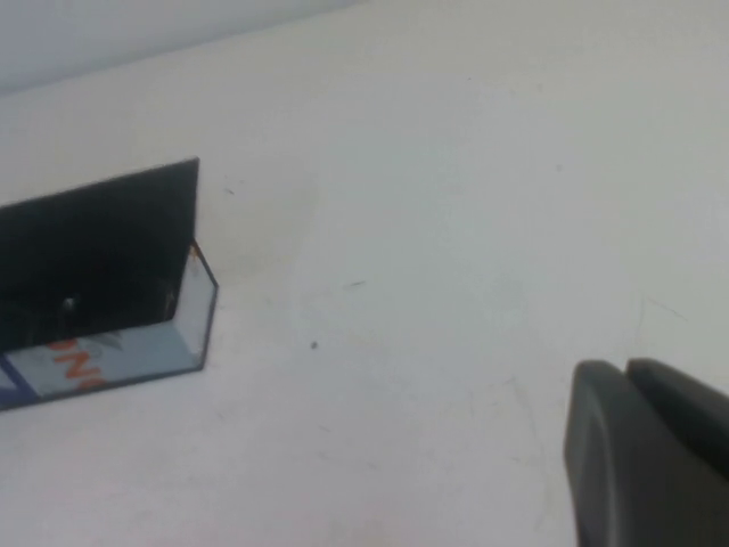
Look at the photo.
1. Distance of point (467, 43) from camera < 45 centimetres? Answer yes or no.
No.
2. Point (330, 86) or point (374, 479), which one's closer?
Point (374, 479).
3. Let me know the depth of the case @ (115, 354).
34.9 centimetres.
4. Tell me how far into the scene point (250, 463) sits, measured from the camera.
30.4 centimetres.
